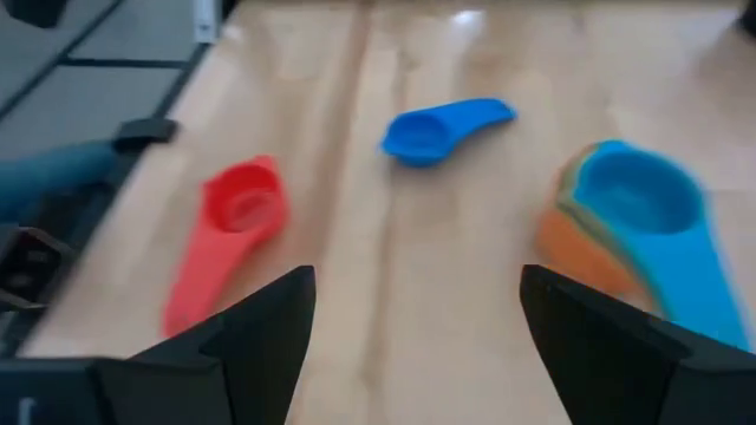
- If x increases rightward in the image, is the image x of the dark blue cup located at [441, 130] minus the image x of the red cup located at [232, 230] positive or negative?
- positive
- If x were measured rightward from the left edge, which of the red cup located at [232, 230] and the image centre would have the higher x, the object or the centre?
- the centre
